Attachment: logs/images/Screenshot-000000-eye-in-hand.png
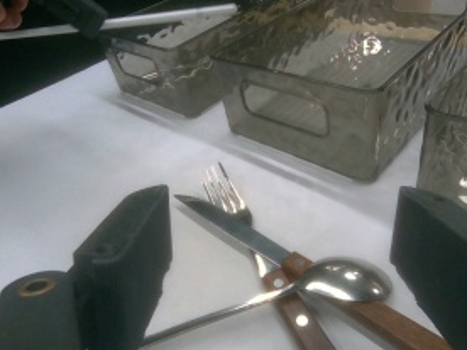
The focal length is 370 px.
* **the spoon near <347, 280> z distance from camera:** 19 cm.
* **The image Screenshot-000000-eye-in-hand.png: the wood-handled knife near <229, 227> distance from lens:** 25 cm.
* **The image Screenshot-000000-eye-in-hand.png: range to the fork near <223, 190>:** 29 cm.
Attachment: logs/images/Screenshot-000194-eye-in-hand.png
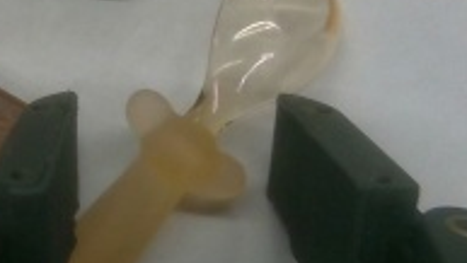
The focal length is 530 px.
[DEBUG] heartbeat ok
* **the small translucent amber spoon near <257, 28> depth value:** 11 cm.
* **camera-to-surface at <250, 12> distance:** 11 cm.
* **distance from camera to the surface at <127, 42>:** 12 cm.
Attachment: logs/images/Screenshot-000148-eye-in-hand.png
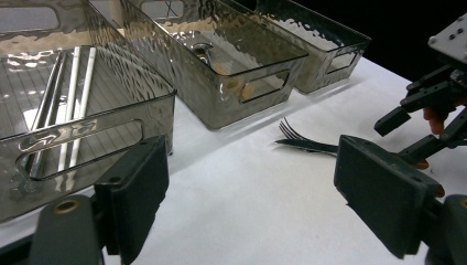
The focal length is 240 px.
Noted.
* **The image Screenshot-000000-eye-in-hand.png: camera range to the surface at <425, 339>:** 17 cm.
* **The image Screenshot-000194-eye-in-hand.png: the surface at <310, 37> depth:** 11 cm.
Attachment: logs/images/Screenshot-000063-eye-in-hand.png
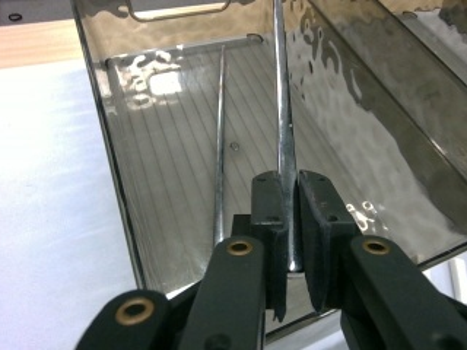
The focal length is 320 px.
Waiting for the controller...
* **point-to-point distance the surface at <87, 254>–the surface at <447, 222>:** 20 cm.
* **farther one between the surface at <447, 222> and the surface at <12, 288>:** The surface at <12, 288>.
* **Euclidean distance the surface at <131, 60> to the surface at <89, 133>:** 8 cm.
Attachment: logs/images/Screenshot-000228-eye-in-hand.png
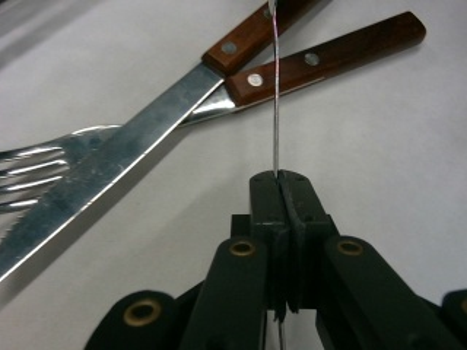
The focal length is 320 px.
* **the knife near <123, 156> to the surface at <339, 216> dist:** 8 cm.
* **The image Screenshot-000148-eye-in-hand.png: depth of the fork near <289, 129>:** 32 cm.
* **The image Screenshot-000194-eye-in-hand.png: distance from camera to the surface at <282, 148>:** 9 cm.
